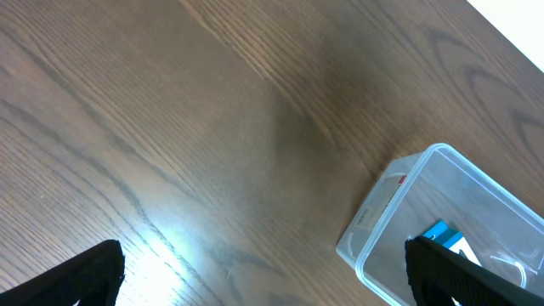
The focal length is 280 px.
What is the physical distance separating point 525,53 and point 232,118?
512mm

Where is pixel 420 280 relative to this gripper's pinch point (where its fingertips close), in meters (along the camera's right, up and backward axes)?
(0.048, -0.007, 0.007)

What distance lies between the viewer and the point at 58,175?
0.34 meters

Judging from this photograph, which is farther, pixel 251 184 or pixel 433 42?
pixel 433 42

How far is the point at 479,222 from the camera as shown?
42.0cm

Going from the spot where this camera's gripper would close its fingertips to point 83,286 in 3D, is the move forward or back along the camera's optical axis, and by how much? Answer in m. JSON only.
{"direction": "back", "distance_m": 0.023}

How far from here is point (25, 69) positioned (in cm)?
35.2

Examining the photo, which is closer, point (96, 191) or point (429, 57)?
point (96, 191)

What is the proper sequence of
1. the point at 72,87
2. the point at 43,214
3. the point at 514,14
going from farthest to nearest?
the point at 514,14 → the point at 72,87 → the point at 43,214

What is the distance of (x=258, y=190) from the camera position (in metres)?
0.38

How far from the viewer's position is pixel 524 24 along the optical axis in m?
0.43

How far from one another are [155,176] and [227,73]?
0.561ft

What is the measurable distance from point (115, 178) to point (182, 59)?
0.18 meters

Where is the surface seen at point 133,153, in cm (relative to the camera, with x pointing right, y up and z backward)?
(-18.5, 0.0, -36.0)

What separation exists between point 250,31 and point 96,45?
211mm

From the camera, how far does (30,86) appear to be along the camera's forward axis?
0.35 meters

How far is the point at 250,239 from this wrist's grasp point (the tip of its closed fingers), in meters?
0.29

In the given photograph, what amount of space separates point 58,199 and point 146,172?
0.11m

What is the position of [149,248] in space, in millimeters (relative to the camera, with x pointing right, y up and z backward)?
(-159, -121, -349)

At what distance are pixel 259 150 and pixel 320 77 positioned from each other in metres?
0.14

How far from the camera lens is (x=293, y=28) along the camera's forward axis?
0.41 meters

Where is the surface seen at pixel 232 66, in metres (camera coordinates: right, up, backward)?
(-0.059, 0.123, -0.393)

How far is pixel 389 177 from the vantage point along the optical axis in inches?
14.66

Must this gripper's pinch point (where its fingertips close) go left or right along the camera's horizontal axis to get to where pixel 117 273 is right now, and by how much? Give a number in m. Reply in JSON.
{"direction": "left", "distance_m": 0.050}

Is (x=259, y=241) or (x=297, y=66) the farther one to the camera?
(x=297, y=66)

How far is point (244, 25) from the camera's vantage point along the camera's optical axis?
404 millimetres

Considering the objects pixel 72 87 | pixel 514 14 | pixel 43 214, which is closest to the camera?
pixel 43 214
